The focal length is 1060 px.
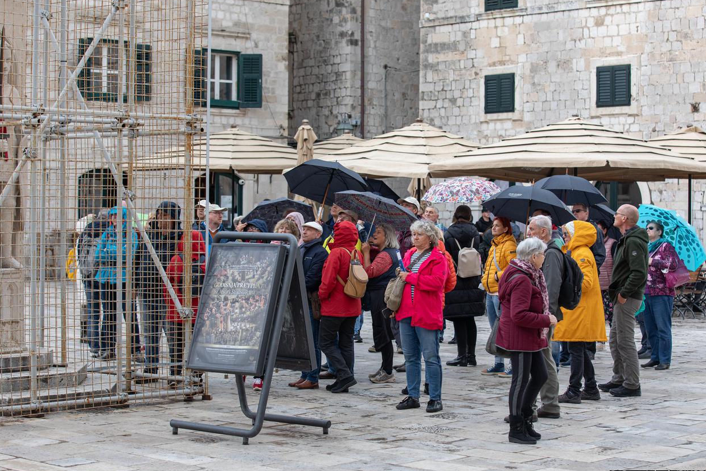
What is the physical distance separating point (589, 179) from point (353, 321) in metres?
9.03

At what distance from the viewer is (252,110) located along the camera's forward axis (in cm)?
2831

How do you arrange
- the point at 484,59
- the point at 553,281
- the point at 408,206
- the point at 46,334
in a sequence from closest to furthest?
the point at 553,281, the point at 46,334, the point at 408,206, the point at 484,59

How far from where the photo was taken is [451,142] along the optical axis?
17911 millimetres

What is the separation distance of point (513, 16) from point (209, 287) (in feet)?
65.6

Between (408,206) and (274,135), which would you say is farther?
(274,135)

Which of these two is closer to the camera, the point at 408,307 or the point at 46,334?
the point at 408,307

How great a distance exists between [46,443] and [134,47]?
3.42 m

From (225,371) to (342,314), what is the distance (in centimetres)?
247

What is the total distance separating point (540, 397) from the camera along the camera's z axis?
938cm

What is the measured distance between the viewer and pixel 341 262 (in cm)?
987

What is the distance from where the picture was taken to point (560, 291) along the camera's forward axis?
28.9ft

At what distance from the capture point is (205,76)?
88.6ft

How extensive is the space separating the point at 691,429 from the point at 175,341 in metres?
4.42

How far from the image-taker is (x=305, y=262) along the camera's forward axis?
10264mm

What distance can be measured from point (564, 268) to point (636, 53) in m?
17.1

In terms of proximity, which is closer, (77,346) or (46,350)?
(46,350)

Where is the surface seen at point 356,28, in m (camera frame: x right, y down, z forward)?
(0.09, -5.74, 29.36)

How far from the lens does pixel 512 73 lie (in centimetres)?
2643

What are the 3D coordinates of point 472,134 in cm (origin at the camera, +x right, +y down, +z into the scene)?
(308, -260, 2713)

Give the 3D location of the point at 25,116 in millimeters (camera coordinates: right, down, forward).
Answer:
(-2628, -952, 8462)

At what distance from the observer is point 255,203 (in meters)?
28.2

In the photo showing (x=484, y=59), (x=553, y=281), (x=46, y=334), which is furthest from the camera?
(x=484, y=59)
